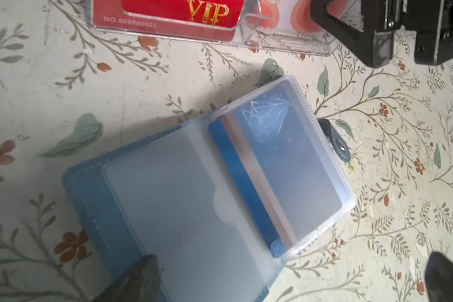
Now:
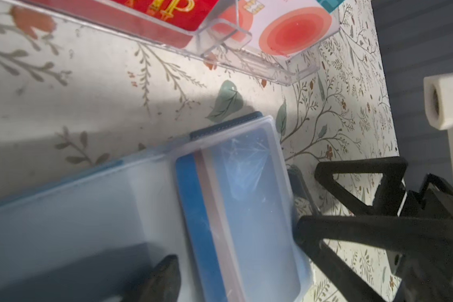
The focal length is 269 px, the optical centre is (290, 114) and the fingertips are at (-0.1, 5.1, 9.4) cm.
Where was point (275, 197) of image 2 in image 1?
[303, 137]
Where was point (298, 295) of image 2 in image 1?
[340, 209]
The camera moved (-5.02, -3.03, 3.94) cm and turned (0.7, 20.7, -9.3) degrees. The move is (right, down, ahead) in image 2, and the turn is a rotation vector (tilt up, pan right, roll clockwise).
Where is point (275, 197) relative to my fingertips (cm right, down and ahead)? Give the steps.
Same point in image 1: (303, 137)
Lens distortion: small
Without the rotation = (303, 137) rotated by (-0.7, -20.7, 9.3) degrees = (199, 135)
Shift in x = 199 − 275 = -76 px
Pixels from centre = 199 − 290 = -91 px
Depth = (focal length × move right − pixels from centre × move ahead) ÷ shift = (269 × (-5.02) − (-91) × 3.94) ÷ (-76) = (-1350.38 − (-358.54)) ÷ (-76) = -991.84 ÷ (-76) = 13.1 cm
Right of the camera ≈ -0.7 cm
Down from the camera ≈ 3.7 cm
Offset = (right, down, depth) − fingertips = (-0.7, 3.7, 13.1) − (-0.1, 5.1, 9.4) = (-0.6, -1.4, 3.7) cm
Would the fingertips close on that exact spot? no
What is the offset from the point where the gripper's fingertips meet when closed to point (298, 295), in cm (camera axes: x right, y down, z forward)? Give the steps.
Same point in image 1: (340, 209)
Lens distortion: small
Without the rotation = (340, 209) rotated by (-0.7, -20.7, 9.3) degrees = (226, 213)
Shift in y = 213 − 295 = -82 px
Pixels from centre = 213 − 114 = 99 px
Depth = (focal length × move down − pixels from centre × move ahead) ÷ shift = (269 × (-3.03) − 99 × 3.94) ÷ (-82) = (-815.07 − 390.06) ÷ (-82) = -1205.13 ÷ (-82) = 14.7 cm
Right of the camera ≈ 0.4 cm
Down from the camera ≈ 9.2 cm
Offset = (right, down, depth) − fingertips = (0.4, 9.2, 14.7) − (-0.1, 5.1, 9.4) = (0.5, 4.1, 5.3) cm
Would the fingertips close on that exact spot? no
